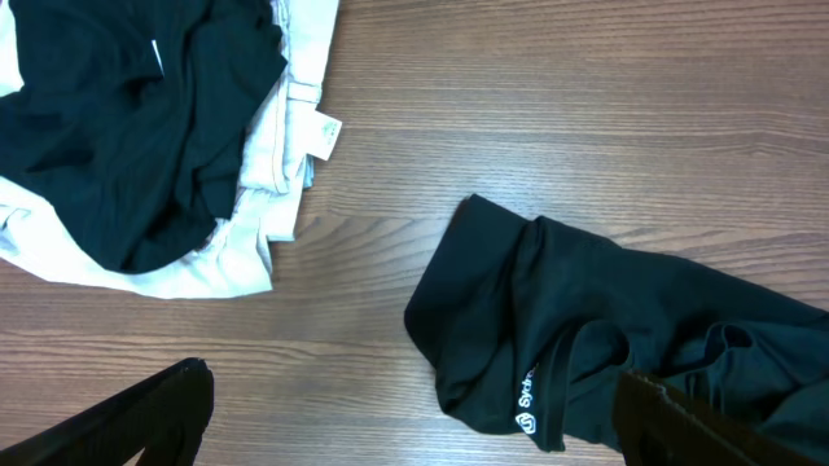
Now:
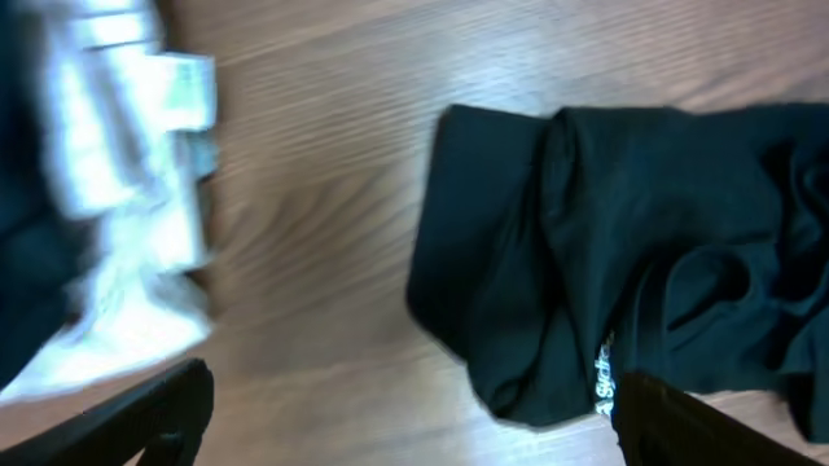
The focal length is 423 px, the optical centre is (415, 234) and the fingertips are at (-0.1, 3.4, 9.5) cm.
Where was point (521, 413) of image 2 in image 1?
[464, 406]
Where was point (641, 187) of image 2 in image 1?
[578, 277]
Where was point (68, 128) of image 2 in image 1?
[258, 134]
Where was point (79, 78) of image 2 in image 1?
[277, 112]
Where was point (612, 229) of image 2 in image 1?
[552, 297]
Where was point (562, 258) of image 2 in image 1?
[518, 306]
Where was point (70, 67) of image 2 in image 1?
[275, 105]
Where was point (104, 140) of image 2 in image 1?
[274, 147]
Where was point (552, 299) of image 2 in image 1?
[505, 334]
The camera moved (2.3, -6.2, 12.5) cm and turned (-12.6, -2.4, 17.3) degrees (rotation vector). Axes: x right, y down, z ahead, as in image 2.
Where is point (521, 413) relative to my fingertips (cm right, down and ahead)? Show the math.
In image 1: (464, 406)
Lens distortion: small
Without the rotation = (464, 406) rotated by (12.6, 2.4, -17.3) degrees = (512, 284)
Parallax in y = 284 - 413 = -129 px
Pixels from centre = 284 - 234 = 50 px
Depth = (focal length * move down - pixels from centre * move ahead) / parallax = (423 * (-6.2) - 50 * 12.5) / (-129) = (-2622.6 - 625) / (-129) = -3247.6 / (-129) = 25.2 cm
Right of the camera: about 6.3 cm
Down from the camera: about 10.8 cm
Offset = (right, down, depth) - fingertips = (6.3, 10.8, 25.2) - (-0.1, 3.4, 9.5) = (6.4, 7.4, 15.7) cm
Would the fingertips close on that exact spot? no
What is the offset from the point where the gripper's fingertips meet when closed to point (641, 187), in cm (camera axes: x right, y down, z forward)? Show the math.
In image 1: (578, 277)
Lens distortion: small
Without the rotation = (578, 277) rotated by (12.6, 2.4, -17.3) degrees = (592, 130)
Parallax in y = 130 - 187 = -57 px
Pixels from centre = 130 - 234 = -104 px
Depth = (focal length * move down - pixels from centre * move ahead) / parallax = (423 * (-6.2) - (-104) * 12.5) / (-57) = (-2622.6 - (-1300)) / (-57) = -1322.6 / (-57) = 23.2 cm
Right of the camera = (x - centre x) * depth / focal length = (641 - 415) * 23.2 / 423 = 12.4 cm
Down from the camera = (y - centre y) * depth / focal length = (187 - 234) * 23.2 / 423 = -2.6 cm
Offset = (right, down, depth) - fingertips = (12.4, -2.6, 23.2) - (-0.1, 3.4, 9.5) = (12.5, -6.0, 13.7) cm
Would the fingertips close on that exact spot? no
